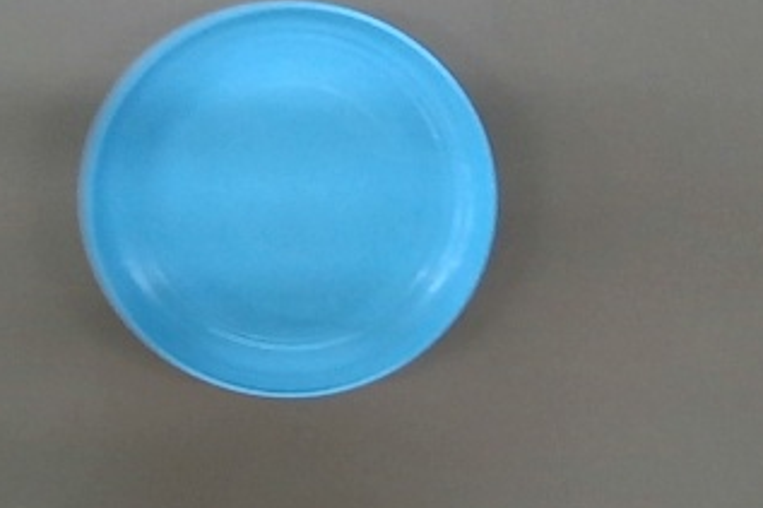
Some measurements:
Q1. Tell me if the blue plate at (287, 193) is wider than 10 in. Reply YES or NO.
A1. NO

